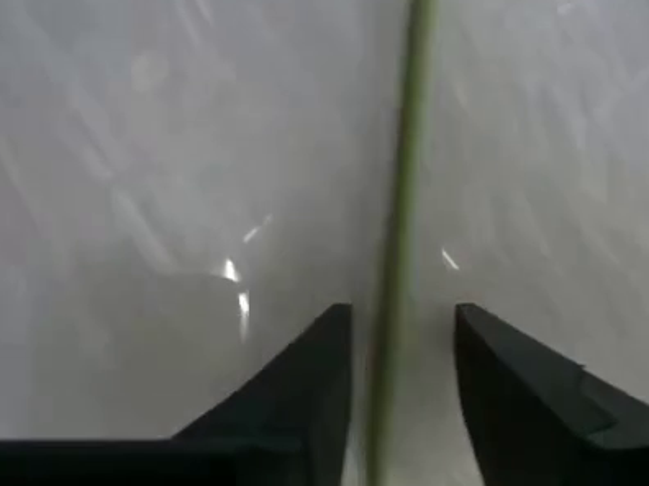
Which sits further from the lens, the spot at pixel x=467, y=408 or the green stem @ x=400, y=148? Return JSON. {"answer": "green stem @ x=400, y=148"}
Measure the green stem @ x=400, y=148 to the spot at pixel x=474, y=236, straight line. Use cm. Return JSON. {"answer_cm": 2.5}
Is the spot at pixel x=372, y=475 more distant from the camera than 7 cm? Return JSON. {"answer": true}
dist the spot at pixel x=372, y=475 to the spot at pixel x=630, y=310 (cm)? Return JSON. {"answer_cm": 6.9}
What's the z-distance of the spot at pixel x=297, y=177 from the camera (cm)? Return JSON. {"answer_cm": 11.7}
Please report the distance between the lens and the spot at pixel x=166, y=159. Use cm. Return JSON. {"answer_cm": 11.8}
